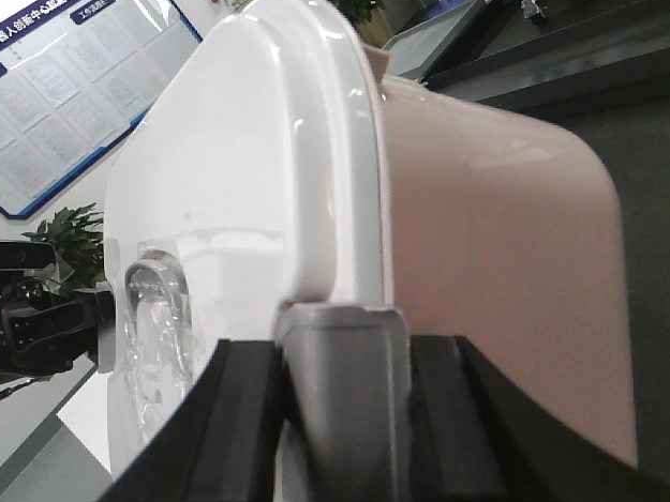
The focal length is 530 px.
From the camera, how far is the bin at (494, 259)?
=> 5.9 in
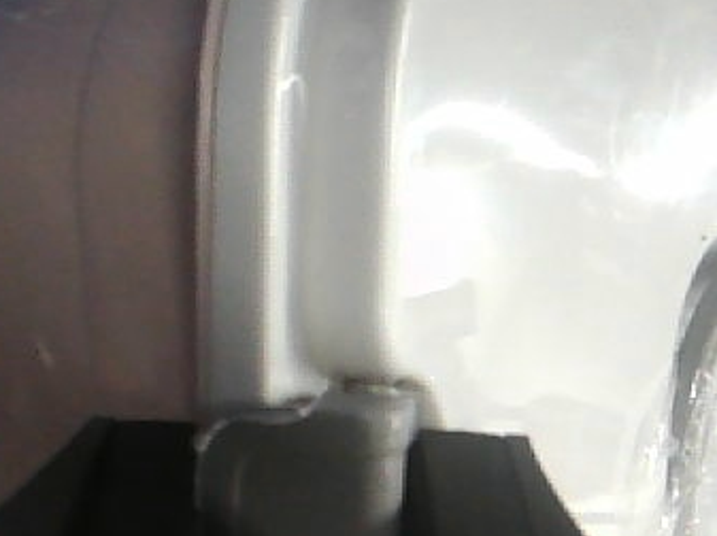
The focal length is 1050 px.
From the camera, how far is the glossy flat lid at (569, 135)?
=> 5.4 in
